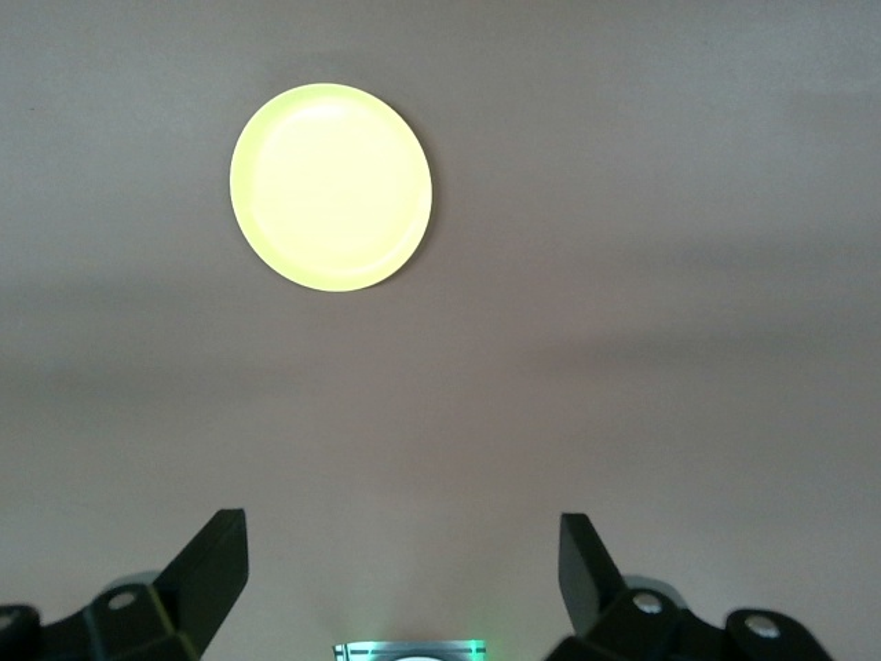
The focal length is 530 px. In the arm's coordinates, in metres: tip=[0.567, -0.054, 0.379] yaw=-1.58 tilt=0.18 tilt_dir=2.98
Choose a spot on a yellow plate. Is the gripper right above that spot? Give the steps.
Yellow plate: pixel (328, 172)
Spot straight below the gripper: (439, 281)
Gap right in the image: about -0.102 m
Gap up in the image: about 0.105 m
Image right, in the arm's axes = (cos(yaw), sin(yaw)) = (cos(-1.58), sin(-1.58)) = (-0.009, -1.000)
Image up, in the arm's axes = (-sin(yaw), cos(yaw)) = (1.000, -0.009)
Move = gap right * image right + gap up * image up = -0.102 * (-0.009, -1.000) + 0.105 * (1.000, -0.009) = (0.106, 0.101) m
Target = tip + move = (0.567, -0.054) + (0.106, 0.101) = (0.673, 0.047) m
Length of the move = sqrt(0.106^2 + 0.101^2) = 0.146 m
Lined up (within 0.02 m)? 0.146 >= 0.02, so no
